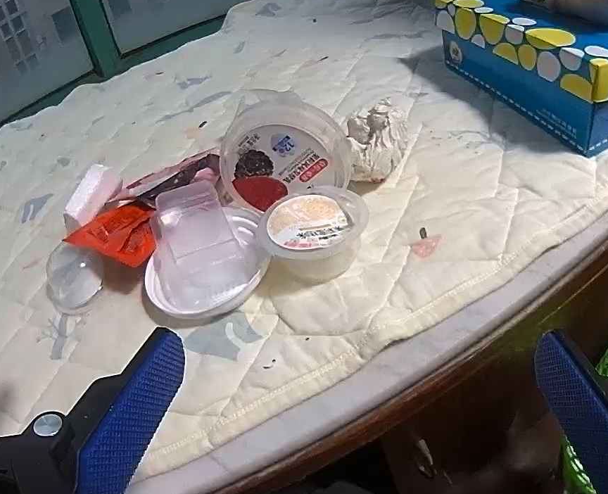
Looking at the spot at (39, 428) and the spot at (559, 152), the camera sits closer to the spot at (39, 428).
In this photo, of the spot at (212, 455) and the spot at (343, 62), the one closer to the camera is the spot at (212, 455).
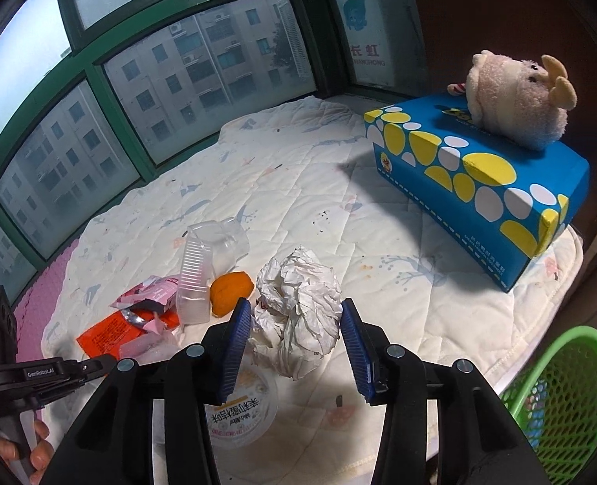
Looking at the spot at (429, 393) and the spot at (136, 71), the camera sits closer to the spot at (429, 393).
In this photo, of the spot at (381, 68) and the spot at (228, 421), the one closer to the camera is the spot at (228, 421).
